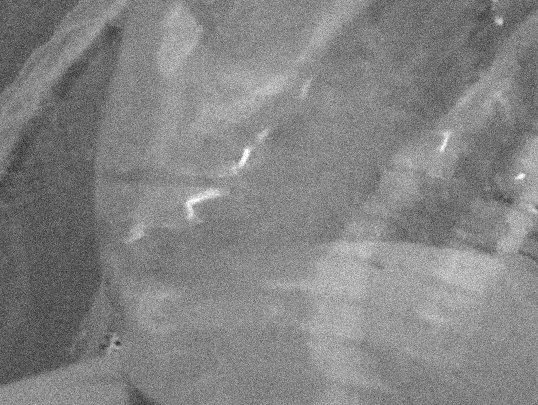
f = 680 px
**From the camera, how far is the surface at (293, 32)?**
75 mm.

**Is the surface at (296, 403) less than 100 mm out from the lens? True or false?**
True.

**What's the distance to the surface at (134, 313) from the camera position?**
71 mm.

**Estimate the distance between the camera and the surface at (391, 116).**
71 mm.

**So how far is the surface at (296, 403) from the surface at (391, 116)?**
30 mm.

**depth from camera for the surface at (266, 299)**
65 mm.

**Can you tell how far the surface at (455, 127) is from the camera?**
70 mm.

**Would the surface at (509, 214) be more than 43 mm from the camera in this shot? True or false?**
True.

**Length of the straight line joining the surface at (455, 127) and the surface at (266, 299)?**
26 mm.

